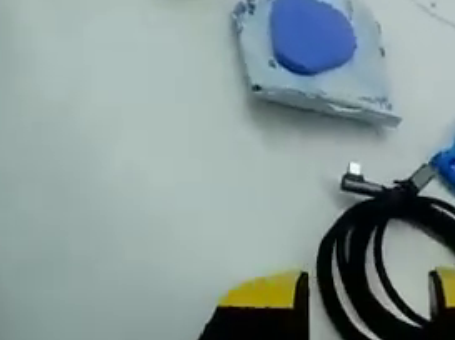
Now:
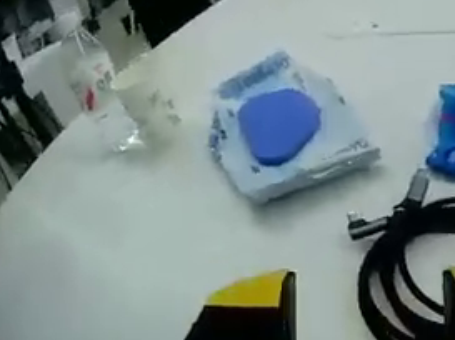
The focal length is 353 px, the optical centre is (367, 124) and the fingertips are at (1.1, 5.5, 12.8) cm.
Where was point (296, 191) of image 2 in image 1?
[302, 109]
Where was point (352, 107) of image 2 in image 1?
[387, 63]
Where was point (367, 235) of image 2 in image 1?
[356, 193]
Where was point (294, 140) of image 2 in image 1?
[320, 59]
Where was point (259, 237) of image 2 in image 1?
[246, 135]
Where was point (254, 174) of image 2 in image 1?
[269, 67]
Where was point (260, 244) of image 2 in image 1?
[245, 142]
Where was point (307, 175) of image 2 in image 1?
[327, 102]
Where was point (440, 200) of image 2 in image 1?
[434, 199]
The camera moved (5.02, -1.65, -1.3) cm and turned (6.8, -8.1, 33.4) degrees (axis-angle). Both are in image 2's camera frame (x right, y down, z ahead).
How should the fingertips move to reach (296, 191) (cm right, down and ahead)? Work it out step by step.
Match in image 1: (302, 109)
Lens distortion: small
With the camera's turn undone = (302, 109) rotated by (-6.8, 8.1, -33.4) degrees = (364, 173)
Shift in x = 364 - 296 = 68 px
Pixels from centre = 364 - 367 = -3 px
Depth = (focal length * move right - pixels from centre * move ahead) / shift = (353 * 5.02 - (-3) * (-1.3)) / 68 = (1772.06 - 3.9) / 68 = 1768.16 / 68 = 26.0 cm
Right of the camera ~ -5.4 cm
Down from the camera ~ 5.1 cm
From the fingertips = (right, down, depth) - fingertips = (-5.4, 5.1, 26.0) - (1.1, 5.5, 12.8) = (-6.5, -0.4, 13.2) cm
Between the fingers? no
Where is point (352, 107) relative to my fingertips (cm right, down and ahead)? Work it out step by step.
Match in image 1: (387, 63)
Lens distortion: small
With the camera's turn undone = (387, 63) rotated by (-6.8, 8.1, -33.4) degrees = (409, 88)
Shift in x = 409 - 352 = 57 px
Pixels from centre = 409 - 367 = 42 px
Depth = (focal length * move right - pixels from centre * move ahead) / shift = (353 * 5.02 - 42 * (-1.3)) / 57 = (1772.06 - (-54.6)) / 57 = 1826.66 / 57 = 32.0 cm
Right of the camera = (x - centre x) * depth / focal length = (352 - 367) * 32.0 / 353 = -1.4 cm
Down from the camera = (y - centre y) * depth / focal length = (107 - 124) * 32.0 / 353 = -1.5 cm
From the fingertips = (right, down, depth) - fingertips = (-1.4, -1.5, 32.0) - (1.1, 5.5, 12.8) = (-2.5, -7.0, 19.2) cm
Between the fingers? no
